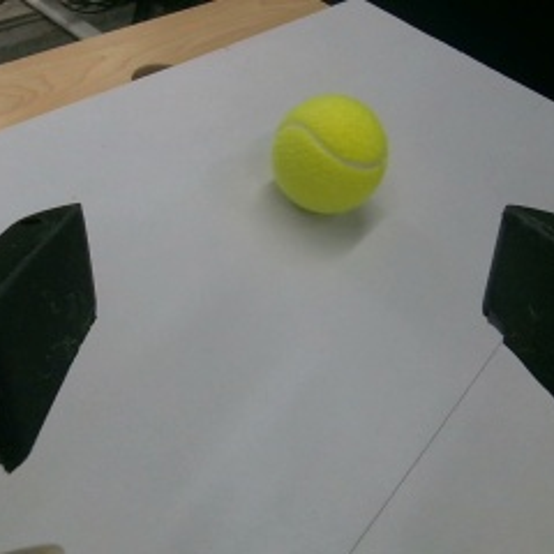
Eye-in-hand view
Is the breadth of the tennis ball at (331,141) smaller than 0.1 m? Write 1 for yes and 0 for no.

1

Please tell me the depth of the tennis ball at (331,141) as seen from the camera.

25.8 cm from the camera.

